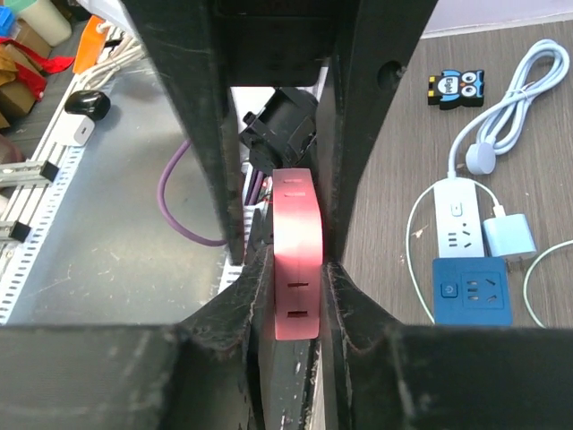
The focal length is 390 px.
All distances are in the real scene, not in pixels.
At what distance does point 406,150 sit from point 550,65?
0.705 ft

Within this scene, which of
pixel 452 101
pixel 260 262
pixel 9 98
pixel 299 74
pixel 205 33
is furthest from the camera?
pixel 9 98

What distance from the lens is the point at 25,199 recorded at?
0.705 metres

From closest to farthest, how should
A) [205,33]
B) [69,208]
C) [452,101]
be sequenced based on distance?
[205,33], [452,101], [69,208]

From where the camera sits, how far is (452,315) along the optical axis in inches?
12.27

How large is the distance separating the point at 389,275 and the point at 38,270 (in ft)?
1.743

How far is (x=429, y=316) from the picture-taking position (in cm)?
39.7

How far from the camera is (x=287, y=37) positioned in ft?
0.439

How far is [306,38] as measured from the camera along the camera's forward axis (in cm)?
13.4

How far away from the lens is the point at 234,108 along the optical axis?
0.421 feet

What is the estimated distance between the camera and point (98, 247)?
0.595m

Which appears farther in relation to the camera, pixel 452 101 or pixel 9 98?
pixel 9 98

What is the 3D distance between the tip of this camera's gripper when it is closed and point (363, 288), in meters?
0.304

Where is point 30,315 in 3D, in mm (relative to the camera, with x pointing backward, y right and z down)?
(-576, -370, 146)

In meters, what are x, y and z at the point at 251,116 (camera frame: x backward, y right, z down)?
(-0.395, -0.035, -0.099)

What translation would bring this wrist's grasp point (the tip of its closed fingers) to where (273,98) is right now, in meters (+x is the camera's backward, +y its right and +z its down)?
(-0.252, -0.018, -0.138)

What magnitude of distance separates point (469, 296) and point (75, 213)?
60.0 cm

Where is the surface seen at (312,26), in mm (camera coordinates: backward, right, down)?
(-128, 9, -62)

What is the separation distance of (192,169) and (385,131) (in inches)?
11.58

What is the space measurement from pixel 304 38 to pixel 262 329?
99 mm

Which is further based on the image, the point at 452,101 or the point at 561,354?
the point at 452,101

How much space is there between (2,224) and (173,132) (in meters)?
0.312

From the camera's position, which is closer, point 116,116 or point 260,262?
point 260,262

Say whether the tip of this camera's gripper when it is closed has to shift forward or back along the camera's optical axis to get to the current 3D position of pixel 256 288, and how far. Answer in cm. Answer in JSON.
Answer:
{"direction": "back", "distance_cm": 4.7}

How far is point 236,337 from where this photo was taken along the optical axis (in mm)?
69

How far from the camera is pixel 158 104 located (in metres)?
0.703

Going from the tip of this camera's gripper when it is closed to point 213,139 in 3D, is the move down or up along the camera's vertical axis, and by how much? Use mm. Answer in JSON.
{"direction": "up", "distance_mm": 41}
